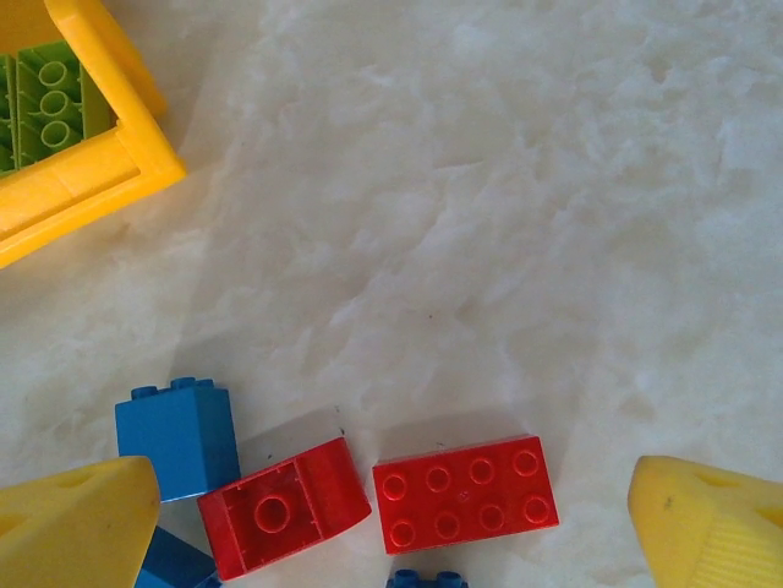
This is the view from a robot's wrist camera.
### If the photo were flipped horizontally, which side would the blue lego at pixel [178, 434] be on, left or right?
right

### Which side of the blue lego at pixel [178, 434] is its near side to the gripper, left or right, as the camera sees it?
right

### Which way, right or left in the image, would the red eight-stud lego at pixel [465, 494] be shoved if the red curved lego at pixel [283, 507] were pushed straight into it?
right

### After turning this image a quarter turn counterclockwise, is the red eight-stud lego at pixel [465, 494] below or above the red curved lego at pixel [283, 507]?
above

